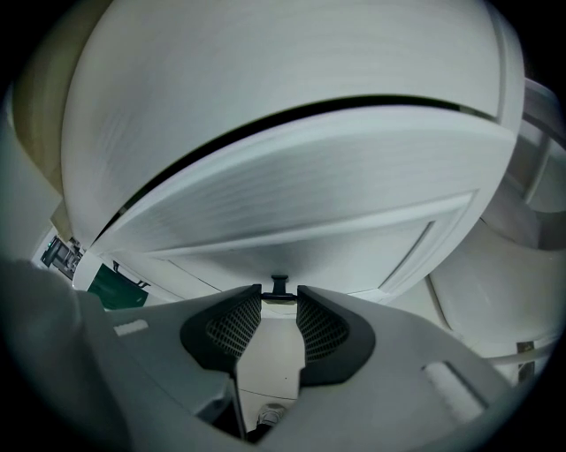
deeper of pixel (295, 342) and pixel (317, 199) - Pixel (295, 342)
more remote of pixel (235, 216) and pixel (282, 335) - Pixel (282, 335)
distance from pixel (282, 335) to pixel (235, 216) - 24.0 inches
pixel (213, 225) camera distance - 3.1 inches
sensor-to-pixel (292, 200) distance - 2.5 inches
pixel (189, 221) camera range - 3.0 inches
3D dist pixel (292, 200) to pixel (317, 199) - 0.5 inches
